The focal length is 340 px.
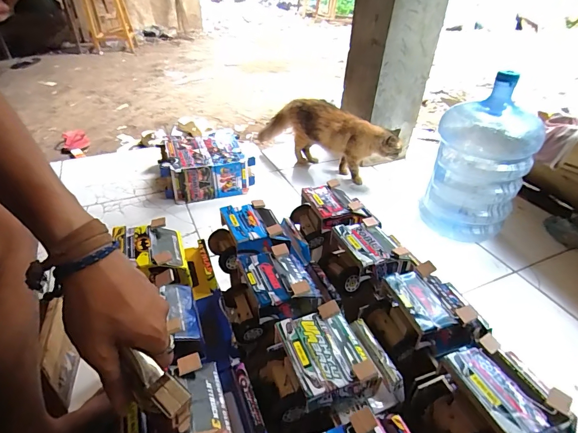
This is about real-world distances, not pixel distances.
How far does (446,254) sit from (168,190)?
37.62 inches

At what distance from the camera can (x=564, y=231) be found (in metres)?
1.131

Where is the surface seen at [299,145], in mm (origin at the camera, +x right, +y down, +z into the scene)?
(43, -301, 1457)

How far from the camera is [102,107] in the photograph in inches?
79.98

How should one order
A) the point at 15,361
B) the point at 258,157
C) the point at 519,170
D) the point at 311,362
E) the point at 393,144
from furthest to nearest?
the point at 258,157 → the point at 393,144 → the point at 519,170 → the point at 15,361 → the point at 311,362

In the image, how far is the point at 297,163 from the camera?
148.3 centimetres

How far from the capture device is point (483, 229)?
1.015 m

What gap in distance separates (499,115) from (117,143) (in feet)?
5.478

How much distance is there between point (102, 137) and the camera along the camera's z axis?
174.3 cm

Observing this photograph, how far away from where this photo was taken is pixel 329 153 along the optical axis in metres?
1.466

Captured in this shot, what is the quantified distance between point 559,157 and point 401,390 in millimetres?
833

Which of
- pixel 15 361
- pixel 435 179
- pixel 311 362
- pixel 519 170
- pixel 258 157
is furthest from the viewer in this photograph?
pixel 258 157

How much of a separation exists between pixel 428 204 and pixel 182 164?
80.7cm

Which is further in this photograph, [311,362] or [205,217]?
[205,217]

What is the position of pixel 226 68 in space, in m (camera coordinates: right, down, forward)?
(-0.486, -1.157, 2.695)

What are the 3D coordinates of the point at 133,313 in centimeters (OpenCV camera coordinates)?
(-12.9, 8.1, 28.5)

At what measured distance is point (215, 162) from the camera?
116.9 cm

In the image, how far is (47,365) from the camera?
0.564m

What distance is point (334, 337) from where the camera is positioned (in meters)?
0.433

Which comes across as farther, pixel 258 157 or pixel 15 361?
pixel 258 157

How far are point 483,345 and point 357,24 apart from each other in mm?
1255

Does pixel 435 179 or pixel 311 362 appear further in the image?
pixel 435 179

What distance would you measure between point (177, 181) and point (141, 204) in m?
0.163
